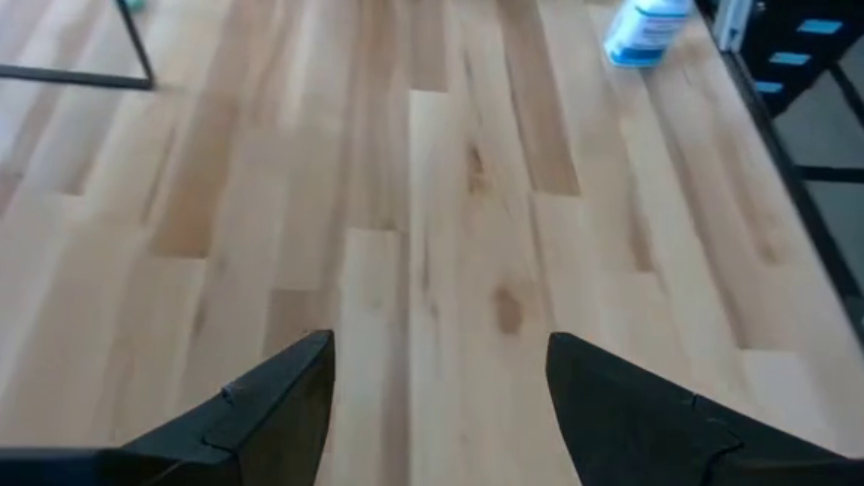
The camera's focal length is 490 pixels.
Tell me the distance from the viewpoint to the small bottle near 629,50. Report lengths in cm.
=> roughly 44.2 cm
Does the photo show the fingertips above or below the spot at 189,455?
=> above
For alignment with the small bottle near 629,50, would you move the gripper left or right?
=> right
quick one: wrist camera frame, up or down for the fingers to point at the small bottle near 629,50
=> up
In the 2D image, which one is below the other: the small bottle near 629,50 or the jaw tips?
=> the jaw tips
